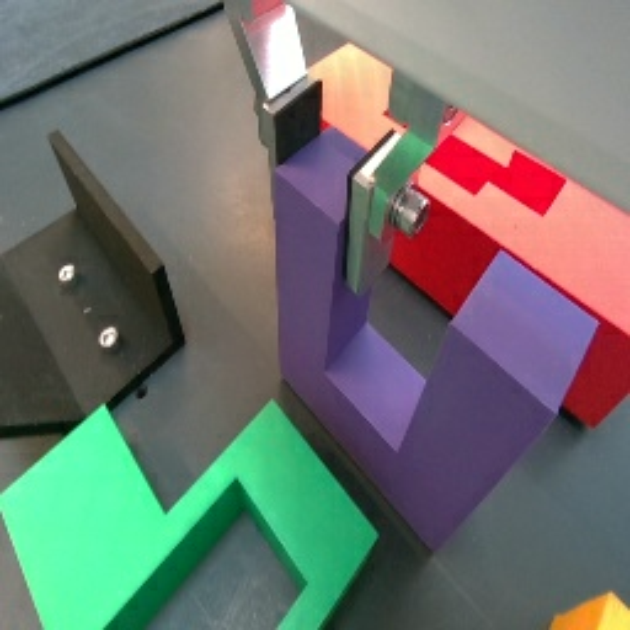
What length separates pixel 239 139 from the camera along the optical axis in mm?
316

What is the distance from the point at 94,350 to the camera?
0.681 ft

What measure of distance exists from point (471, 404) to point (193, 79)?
0.344 meters

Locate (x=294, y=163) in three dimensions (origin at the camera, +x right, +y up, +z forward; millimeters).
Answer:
(-5, 42, 141)

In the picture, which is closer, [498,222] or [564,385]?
[564,385]

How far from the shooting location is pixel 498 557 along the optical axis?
169mm

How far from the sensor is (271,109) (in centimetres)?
12.9

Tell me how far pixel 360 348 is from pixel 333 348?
0.067 feet

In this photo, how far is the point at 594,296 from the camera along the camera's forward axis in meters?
0.169

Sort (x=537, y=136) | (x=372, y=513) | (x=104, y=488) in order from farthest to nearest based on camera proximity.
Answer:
(x=372, y=513) > (x=104, y=488) > (x=537, y=136)

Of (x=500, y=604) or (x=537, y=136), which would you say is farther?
(x=500, y=604)

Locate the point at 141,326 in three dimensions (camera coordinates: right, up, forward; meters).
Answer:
(-0.094, -0.005, 0.216)

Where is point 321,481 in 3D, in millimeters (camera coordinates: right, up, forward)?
(5, -50, 153)

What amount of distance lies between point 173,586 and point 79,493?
4.7 cm

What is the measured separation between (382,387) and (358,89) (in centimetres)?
15.4

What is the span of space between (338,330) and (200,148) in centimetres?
19.8

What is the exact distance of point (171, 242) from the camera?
10.14 inches

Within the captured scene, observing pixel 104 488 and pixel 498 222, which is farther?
pixel 498 222

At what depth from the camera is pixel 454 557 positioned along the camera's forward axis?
6.64 inches

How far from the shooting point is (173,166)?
0.972 ft

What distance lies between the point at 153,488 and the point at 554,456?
0.197 meters

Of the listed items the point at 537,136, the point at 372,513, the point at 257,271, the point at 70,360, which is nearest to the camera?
the point at 537,136

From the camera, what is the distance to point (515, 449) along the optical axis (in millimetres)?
113
